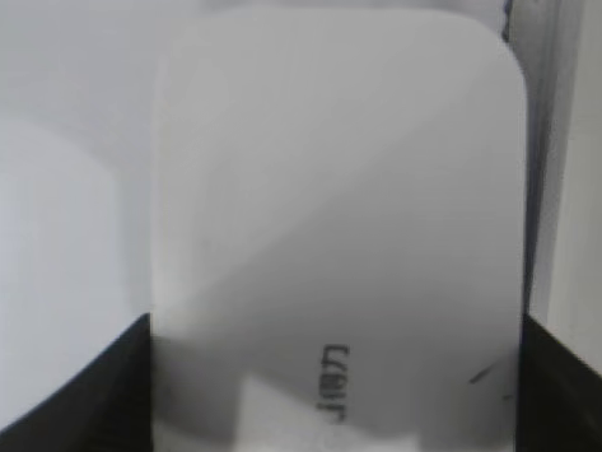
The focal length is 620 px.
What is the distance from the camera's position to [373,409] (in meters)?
0.10

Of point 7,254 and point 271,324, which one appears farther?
point 7,254

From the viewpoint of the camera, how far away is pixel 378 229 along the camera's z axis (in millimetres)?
98

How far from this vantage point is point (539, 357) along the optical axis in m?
0.09

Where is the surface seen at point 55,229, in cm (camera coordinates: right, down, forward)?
(-6.8, 0.1, 17.9)

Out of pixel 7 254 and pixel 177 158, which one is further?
pixel 7 254

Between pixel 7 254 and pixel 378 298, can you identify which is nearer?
pixel 378 298

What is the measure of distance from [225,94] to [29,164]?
0.330 feet

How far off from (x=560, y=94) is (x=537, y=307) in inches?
2.22

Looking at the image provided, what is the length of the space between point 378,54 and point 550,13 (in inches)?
3.26

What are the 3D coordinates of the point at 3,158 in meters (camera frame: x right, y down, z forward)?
(-0.082, -0.019, 0.178)

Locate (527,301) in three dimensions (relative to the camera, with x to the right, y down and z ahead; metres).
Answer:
(0.061, 0.020, 0.166)

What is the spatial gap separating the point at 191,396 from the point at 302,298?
24 mm

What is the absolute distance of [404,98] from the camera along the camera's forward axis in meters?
0.10

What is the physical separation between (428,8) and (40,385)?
5.90 inches

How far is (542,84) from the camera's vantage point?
6.23 inches

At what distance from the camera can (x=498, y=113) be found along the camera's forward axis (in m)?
0.10

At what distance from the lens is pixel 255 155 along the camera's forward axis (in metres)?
0.10

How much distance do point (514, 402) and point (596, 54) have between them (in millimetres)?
101

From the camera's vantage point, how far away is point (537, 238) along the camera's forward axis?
16.3 centimetres

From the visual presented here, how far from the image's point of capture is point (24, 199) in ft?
0.59
